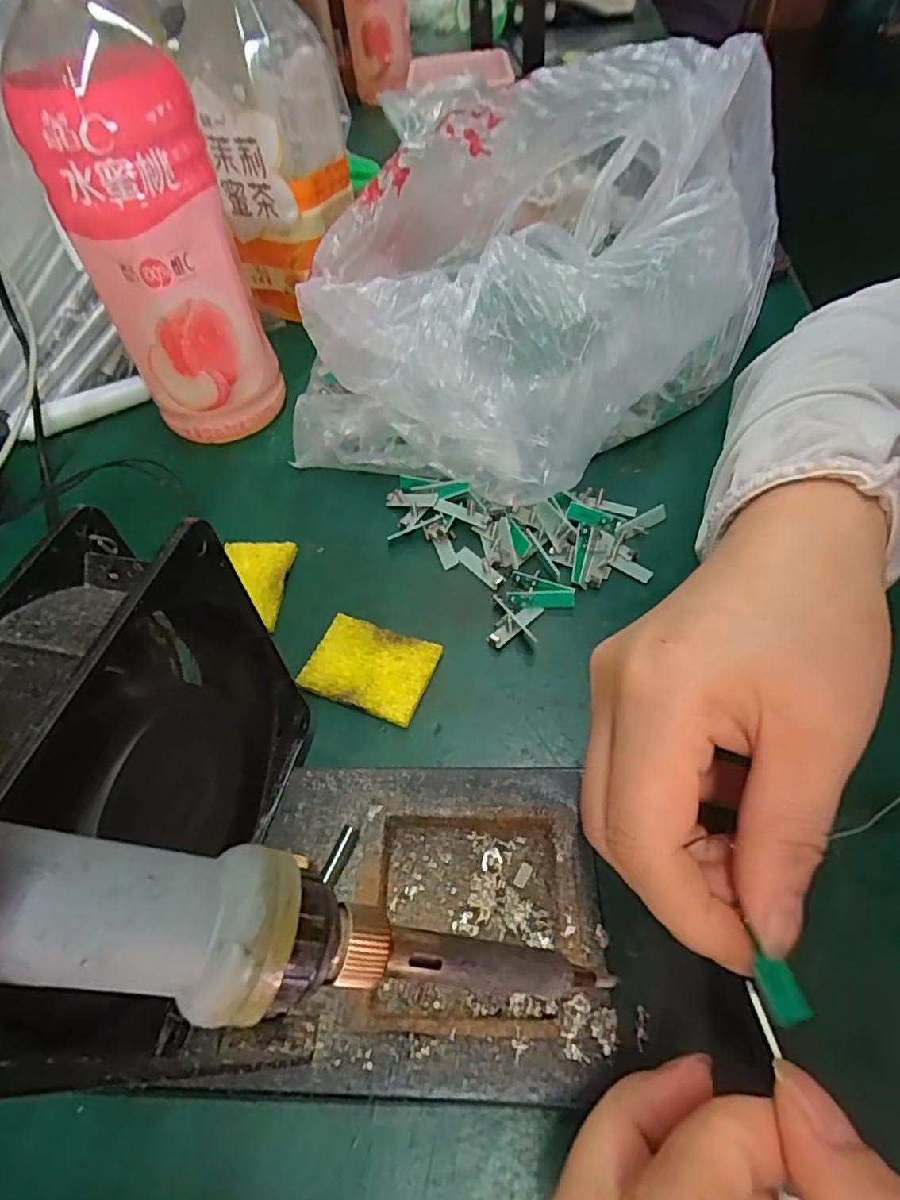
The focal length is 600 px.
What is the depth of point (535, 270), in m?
0.282
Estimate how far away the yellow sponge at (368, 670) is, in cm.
27.4
